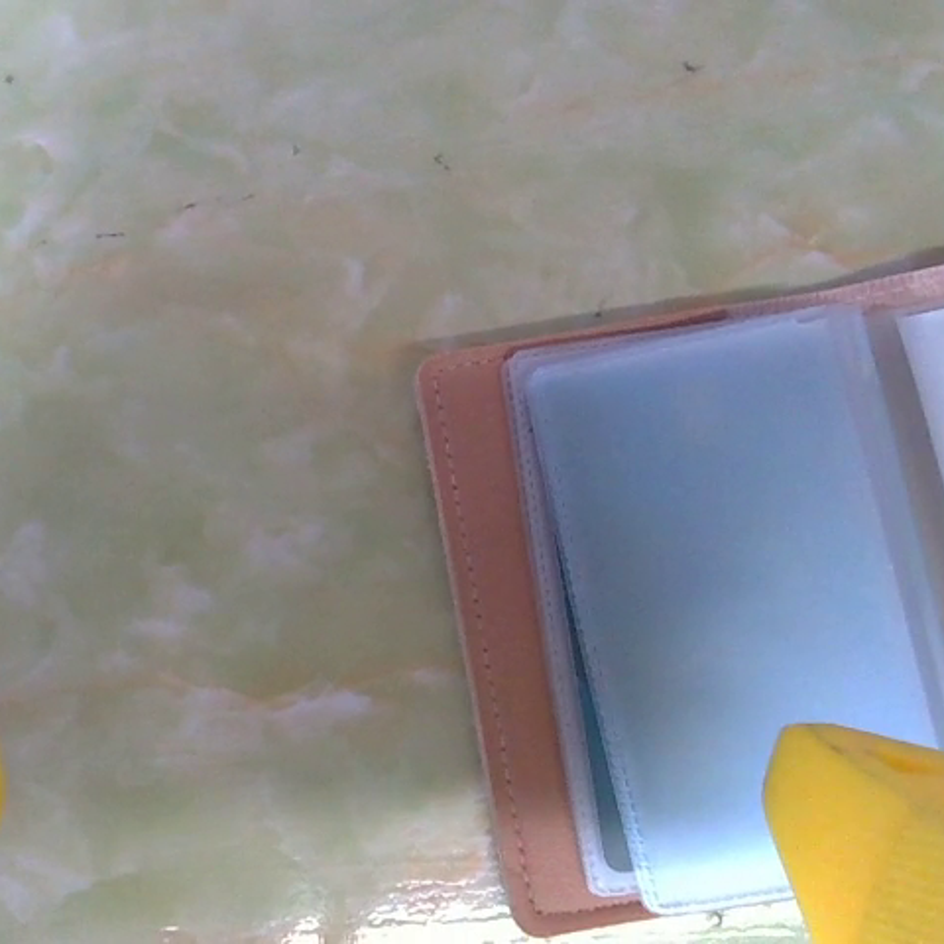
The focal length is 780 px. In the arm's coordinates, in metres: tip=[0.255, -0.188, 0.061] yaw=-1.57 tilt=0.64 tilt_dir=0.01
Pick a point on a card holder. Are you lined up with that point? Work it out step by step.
Card holder: pixel (461, 590)
Going straight down, the gripper lands at: (384, 667)
Offset right in the image ~ 0.014 m
Offset up in the image ~ 0.014 m
Image right, in the arm's axes = (cos(yaw), sin(yaw)) = (cos(-1.57), sin(-1.57)) = (0.001, -1.000)
Image up, in the arm's axes = (-sin(yaw), cos(yaw)) = (1.000, 0.001)
Move = offset right * image right + offset up * image up = 0.014 * (0.001, -1.000) + 0.014 * (1.000, 0.001) = (0.014, -0.014) m
New position = tip + move = (0.255, -0.188) + (0.014, -0.014) = (0.269, -0.202) m
Length of the move = sqrt(0.014**2 + (-0.014)**2) = 0.01980 m
Lined up (within 0.02 m)? 0.01980 < 0.02, so yes
